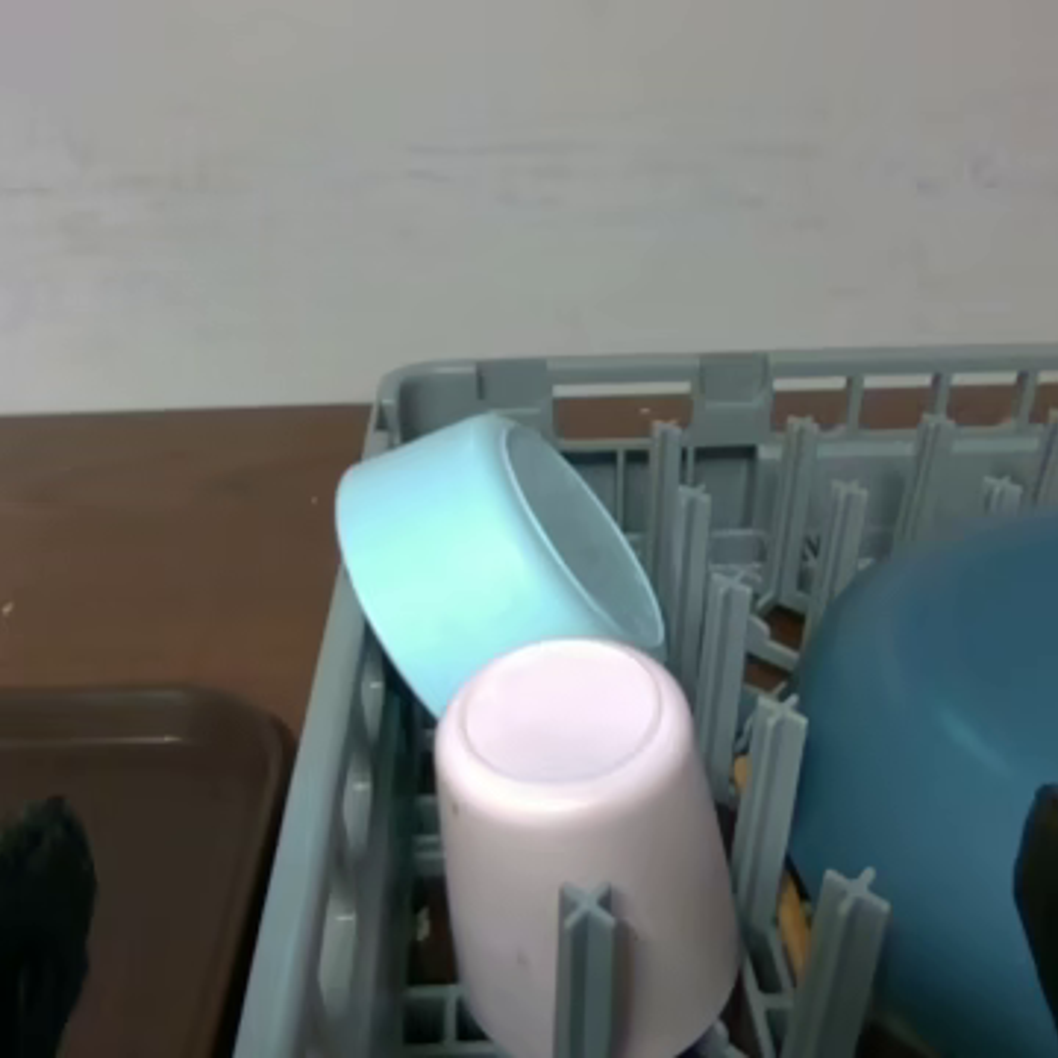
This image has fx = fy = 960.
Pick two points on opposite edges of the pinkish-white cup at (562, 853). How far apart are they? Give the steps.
Actual span ≈ 6.2 cm
Edge pixels: (448, 866), (719, 836)
Span in pixels = sqrt((719 - 448)^2 + (866 - 836)^2) = 273 px
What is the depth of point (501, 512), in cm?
25.6
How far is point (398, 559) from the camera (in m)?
0.26
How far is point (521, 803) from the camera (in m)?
0.19
